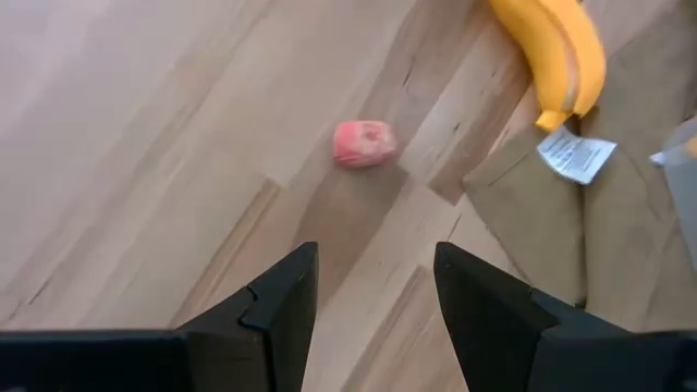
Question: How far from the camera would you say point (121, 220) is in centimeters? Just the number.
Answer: 18.3

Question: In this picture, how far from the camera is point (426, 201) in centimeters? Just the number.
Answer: 20.7

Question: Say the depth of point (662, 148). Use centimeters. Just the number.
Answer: 22.6

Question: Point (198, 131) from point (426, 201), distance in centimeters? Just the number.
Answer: 13.3

